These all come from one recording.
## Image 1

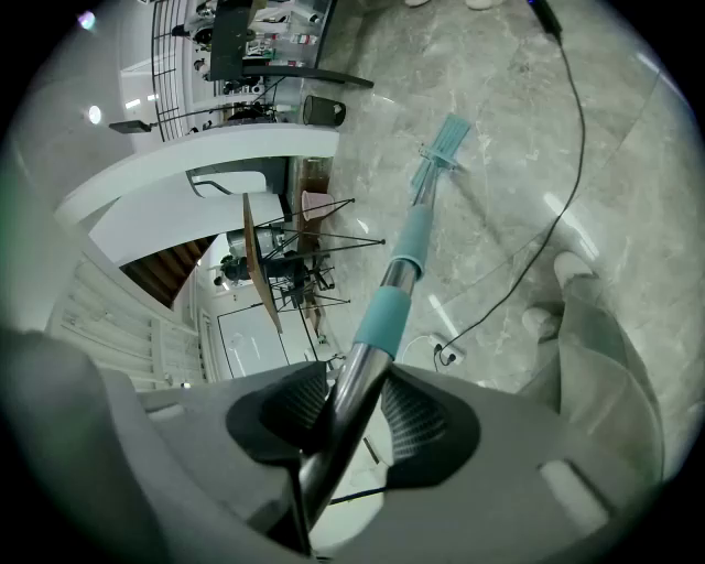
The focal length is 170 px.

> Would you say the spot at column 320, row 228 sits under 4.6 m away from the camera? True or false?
true
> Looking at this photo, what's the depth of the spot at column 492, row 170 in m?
0.39
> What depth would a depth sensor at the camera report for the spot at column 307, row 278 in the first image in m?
2.17
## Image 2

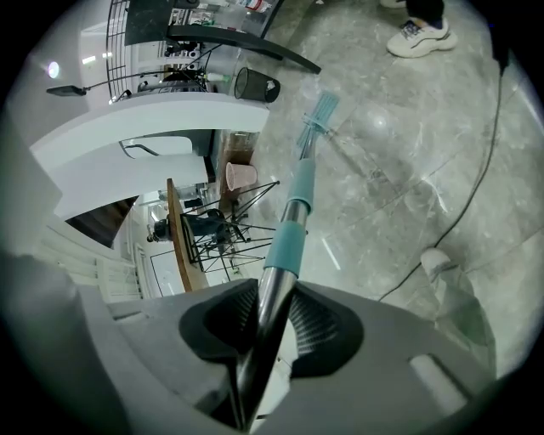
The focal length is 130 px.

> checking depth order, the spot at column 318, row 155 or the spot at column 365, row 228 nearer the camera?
spot at column 365, row 228
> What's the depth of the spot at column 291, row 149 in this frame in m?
0.80
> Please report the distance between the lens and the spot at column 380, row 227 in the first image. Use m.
1.01
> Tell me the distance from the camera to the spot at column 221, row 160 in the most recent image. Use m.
1.17
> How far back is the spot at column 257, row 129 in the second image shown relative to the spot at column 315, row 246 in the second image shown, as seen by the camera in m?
0.16
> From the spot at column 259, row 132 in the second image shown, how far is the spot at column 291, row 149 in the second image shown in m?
0.46
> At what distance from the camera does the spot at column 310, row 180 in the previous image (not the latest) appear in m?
1.37
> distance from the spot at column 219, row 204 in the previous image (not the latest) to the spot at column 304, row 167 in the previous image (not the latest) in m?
1.15
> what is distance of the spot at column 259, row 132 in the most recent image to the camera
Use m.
1.03
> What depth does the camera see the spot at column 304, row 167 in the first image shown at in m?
1.24
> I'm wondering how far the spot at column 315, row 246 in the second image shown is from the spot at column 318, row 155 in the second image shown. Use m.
0.57
